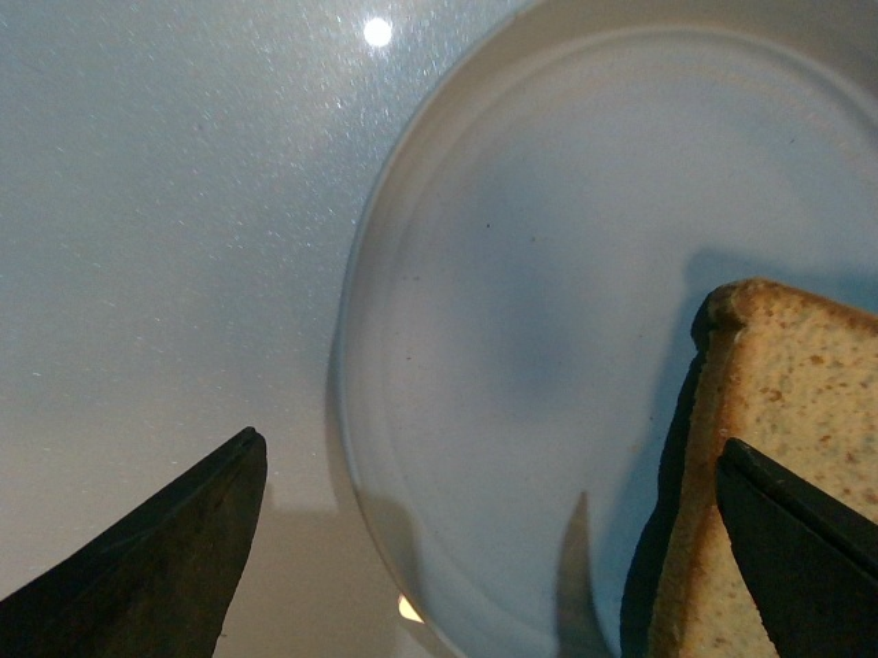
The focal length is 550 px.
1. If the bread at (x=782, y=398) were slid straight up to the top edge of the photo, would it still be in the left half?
no
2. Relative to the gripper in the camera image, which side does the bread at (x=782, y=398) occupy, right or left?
right
